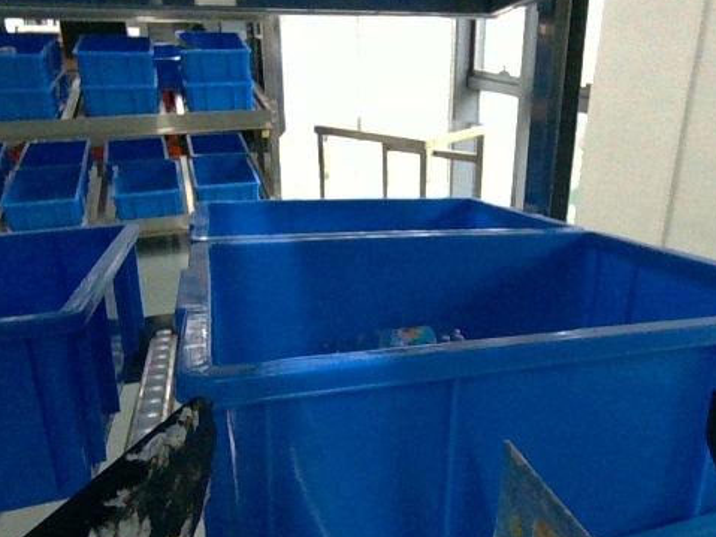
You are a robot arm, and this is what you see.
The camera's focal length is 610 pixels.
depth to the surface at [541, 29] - 80.6 cm
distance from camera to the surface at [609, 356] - 34.1 cm
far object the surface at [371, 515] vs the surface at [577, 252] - the surface at [577, 252]
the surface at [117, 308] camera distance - 79.9 cm
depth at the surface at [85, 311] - 51.4 cm
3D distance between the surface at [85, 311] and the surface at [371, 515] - 31.0 cm
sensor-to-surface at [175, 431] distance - 8.8 cm
